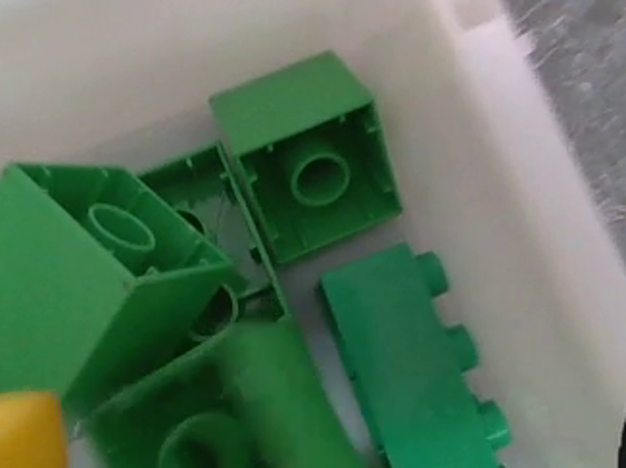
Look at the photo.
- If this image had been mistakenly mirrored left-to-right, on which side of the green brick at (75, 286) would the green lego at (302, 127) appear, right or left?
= left
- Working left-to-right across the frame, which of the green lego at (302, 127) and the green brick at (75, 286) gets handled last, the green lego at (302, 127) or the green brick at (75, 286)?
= the green lego
